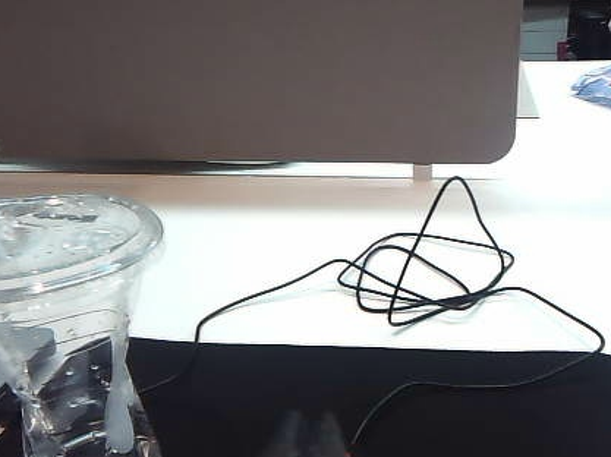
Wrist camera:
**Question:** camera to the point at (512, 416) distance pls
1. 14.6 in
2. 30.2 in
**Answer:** 1. 14.6 in

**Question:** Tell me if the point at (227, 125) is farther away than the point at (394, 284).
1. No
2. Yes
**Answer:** 2. Yes

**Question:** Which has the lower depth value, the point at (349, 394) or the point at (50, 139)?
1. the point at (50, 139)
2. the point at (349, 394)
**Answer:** 2. the point at (349, 394)

